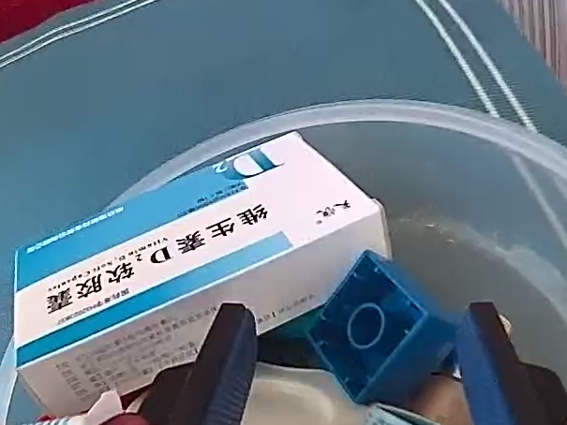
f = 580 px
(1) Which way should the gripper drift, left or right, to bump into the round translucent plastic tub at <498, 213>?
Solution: right
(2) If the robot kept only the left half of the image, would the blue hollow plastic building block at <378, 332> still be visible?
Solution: no
